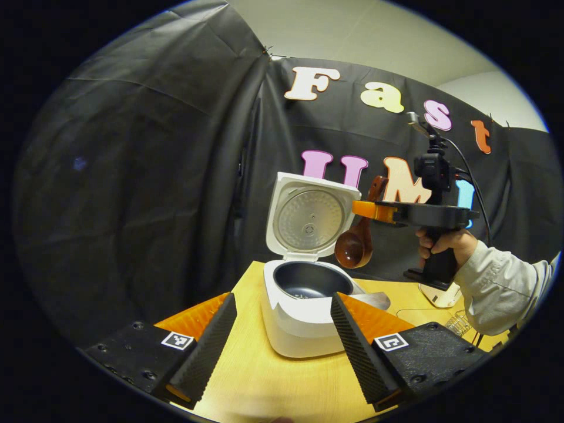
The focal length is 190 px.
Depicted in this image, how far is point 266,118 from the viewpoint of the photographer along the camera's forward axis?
31.74 inches

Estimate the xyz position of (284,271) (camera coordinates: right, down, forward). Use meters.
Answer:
(0.006, 0.177, 0.469)

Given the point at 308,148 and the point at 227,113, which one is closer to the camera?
the point at 227,113

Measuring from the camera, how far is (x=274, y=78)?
806mm

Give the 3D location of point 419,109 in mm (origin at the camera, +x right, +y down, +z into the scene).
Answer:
(693, -598, 623)

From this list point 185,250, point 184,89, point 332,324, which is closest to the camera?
point 332,324

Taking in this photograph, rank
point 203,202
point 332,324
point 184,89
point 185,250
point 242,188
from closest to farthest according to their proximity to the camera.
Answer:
point 332,324
point 184,89
point 185,250
point 203,202
point 242,188

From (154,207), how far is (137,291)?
0.851 feet

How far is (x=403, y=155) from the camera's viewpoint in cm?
69.7

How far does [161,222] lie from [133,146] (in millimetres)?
239

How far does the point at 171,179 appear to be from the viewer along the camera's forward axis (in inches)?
17.17

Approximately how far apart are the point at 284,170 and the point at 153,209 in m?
0.61

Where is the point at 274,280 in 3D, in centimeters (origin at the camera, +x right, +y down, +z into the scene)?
(-1.7, 17.2, 38.6)

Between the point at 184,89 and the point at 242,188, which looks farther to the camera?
the point at 242,188

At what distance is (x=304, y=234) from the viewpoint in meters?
0.50

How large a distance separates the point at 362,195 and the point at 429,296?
0.58m

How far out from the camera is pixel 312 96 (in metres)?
0.79

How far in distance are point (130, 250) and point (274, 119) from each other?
85.0 centimetres

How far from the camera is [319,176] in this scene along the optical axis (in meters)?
0.84

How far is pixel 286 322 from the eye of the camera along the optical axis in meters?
0.25

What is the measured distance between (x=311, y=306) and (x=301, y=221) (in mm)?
265

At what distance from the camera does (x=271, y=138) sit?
82.2 cm

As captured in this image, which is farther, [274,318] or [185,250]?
[185,250]
